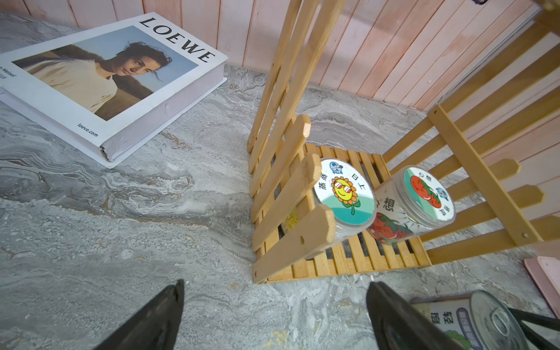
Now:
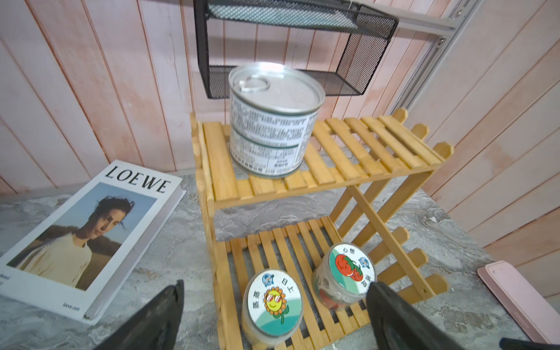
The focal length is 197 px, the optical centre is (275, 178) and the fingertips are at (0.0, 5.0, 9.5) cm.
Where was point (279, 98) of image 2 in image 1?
out of view
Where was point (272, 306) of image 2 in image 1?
[341, 194]
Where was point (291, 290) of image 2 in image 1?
[362, 188]
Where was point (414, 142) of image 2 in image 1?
out of view
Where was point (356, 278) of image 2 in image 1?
[434, 204]
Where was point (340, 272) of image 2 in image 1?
[416, 192]
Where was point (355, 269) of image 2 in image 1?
[432, 195]
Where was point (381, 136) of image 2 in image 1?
out of view
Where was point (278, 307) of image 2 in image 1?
[348, 197]
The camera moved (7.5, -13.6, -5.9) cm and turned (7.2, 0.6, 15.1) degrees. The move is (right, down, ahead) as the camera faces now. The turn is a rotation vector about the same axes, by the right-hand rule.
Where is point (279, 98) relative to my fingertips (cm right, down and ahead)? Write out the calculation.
Match in image 1: out of view, so can't triangulate
Depth by eye ≈ 13.7 cm
Right of the camera ≈ 0.3 cm
Down from the camera ≈ -5.2 cm
Offset = (right, down, depth) − fingertips = (0.3, -5.2, 13.7) − (0.0, 5.0, 9.5) = (0.3, -10.2, 4.2) cm
Would closing now pinch that exact spot? no
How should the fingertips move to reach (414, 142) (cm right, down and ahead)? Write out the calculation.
Match in image 1: out of view, so can't triangulate
Depth by eye ≈ 25.9 cm
Right of the camera ≈ 18.4 cm
Down from the camera ≈ -4.5 cm
Offset = (right, down, depth) − fingertips = (18.4, -4.5, 25.9) − (0.0, 5.0, 9.5) = (18.4, -9.5, 16.4) cm
Would closing now pinch that exact spot? no
